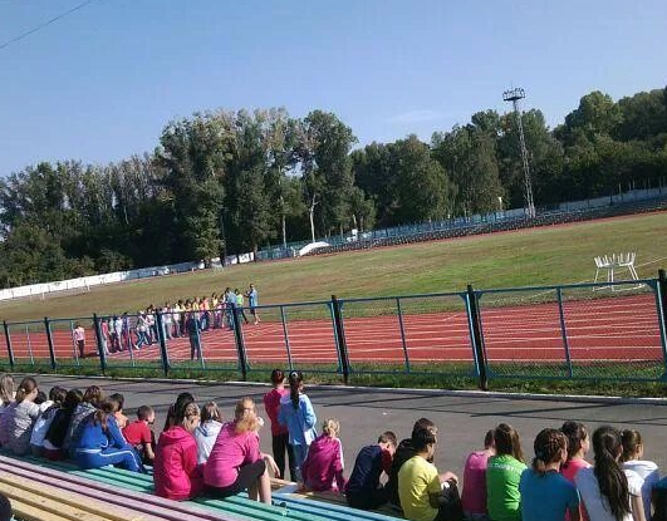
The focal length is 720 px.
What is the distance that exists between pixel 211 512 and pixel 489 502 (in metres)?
2.34

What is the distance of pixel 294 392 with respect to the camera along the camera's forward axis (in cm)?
937

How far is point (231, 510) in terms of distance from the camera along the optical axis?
20.7ft

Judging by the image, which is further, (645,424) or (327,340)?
(327,340)

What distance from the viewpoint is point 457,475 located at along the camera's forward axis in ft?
28.7

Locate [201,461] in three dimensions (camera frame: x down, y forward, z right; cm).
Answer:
(212, 756, -139)

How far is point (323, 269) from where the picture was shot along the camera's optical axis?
195 feet

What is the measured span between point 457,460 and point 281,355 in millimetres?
11292

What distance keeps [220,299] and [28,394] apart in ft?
81.7

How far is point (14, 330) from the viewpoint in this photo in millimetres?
32507

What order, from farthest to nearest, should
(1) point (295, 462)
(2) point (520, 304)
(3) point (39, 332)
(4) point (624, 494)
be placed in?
(3) point (39, 332) → (2) point (520, 304) → (1) point (295, 462) → (4) point (624, 494)

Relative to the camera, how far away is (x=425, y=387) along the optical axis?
13955mm

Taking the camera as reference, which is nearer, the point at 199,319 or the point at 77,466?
the point at 77,466

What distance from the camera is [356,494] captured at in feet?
22.6

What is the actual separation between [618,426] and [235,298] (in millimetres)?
21783

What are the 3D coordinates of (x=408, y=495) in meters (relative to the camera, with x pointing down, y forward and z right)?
(2.06, 6.35, 0.66)

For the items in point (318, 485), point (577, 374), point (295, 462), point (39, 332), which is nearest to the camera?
point (318, 485)

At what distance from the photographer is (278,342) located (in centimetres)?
2252

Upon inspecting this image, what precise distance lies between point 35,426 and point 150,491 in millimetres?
2867

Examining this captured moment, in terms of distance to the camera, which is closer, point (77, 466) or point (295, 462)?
point (77, 466)

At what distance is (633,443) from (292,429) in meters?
4.85

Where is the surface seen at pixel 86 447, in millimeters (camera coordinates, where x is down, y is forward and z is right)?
(2150, 8206, -2841)

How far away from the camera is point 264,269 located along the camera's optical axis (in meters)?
73.6
